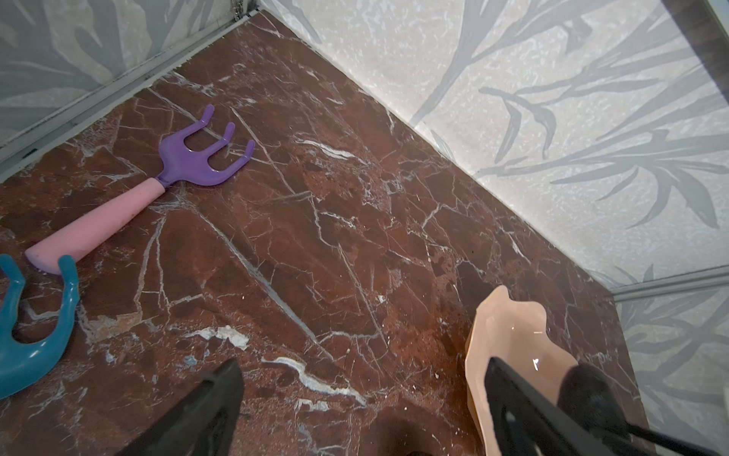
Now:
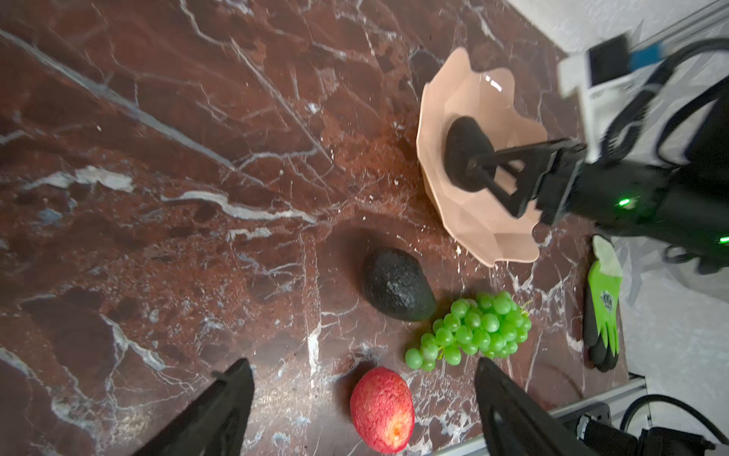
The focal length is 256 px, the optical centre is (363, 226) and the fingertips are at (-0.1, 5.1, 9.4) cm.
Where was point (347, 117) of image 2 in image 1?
[405, 309]
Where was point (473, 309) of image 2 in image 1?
out of view
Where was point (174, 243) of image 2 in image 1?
[257, 402]
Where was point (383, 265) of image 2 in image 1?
out of view
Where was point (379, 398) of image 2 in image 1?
out of view
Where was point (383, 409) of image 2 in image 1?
out of view
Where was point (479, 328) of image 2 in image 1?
out of view
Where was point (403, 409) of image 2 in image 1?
out of view
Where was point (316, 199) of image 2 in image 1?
[369, 381]
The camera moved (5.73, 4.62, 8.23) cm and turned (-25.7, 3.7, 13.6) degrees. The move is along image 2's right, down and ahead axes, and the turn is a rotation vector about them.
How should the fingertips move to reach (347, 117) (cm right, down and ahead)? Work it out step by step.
Same point in image 1: (405, 309)
Lens distortion: small, but non-square pixels can throw off triangulation
Depth by eye ≈ 29.5 cm
Right of the camera ≈ -1.8 cm
Down from the camera ≈ -11.8 cm
Offset = (right, down, depth) − fingertips = (-1.8, -11.8, 29.5) − (-0.1, 5.1, 9.4) = (-1.7, -16.9, 20.1) cm
Between the fingers? no
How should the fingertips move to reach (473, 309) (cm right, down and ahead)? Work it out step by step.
Same point in image 1: out of view, so can't triangulate
Depth by eye ≈ 31.4 cm
Right of the camera ≈ 13.5 cm
Down from the camera ≈ 9.5 cm
Offset = (right, down, depth) − fingertips = (13.5, 9.5, 31.4) − (-0.1, 5.1, 9.4) = (13.6, 4.4, 22.0) cm
Between the fingers? no
